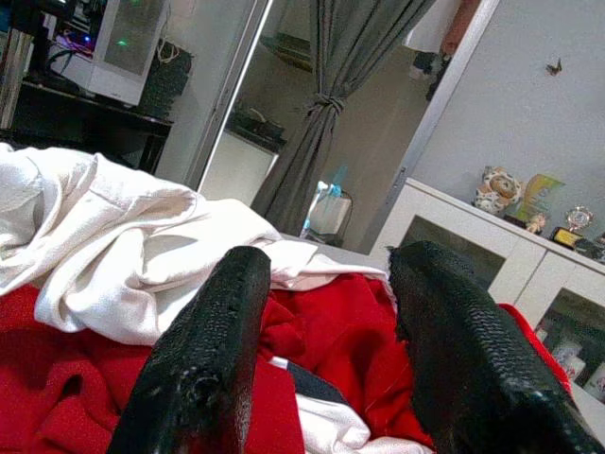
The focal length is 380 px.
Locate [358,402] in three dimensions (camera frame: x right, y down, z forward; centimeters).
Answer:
(3.5, 11.0, 23.5)

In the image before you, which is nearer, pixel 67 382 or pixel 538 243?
pixel 67 382

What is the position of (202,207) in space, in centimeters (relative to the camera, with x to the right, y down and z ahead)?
(-6.8, -1.1, 26.4)

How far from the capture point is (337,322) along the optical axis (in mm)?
291

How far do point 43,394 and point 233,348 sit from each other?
0.16 m

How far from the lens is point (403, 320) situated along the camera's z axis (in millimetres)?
95

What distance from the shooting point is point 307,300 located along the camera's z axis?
1.052ft

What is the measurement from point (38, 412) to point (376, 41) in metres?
1.42

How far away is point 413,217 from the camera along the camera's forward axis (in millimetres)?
1027

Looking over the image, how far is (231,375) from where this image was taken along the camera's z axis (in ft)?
0.20

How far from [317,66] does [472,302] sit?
4.884ft

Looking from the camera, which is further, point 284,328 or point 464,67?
point 464,67

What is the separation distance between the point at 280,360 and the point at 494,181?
1.21m

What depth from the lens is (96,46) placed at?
1263 mm

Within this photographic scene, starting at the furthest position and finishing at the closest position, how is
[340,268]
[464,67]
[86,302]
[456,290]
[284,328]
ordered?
[464,67] > [340,268] > [284,328] > [86,302] > [456,290]

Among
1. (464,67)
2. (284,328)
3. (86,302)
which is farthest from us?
(464,67)

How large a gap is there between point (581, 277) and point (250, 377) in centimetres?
104.4

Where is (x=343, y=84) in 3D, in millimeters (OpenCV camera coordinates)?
(154, -508, 1387)

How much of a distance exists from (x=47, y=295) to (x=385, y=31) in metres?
1.40

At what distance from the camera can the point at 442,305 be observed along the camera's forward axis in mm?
72

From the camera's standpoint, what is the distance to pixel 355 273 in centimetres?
37.0

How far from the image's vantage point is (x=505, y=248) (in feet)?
3.06

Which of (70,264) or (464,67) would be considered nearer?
(70,264)
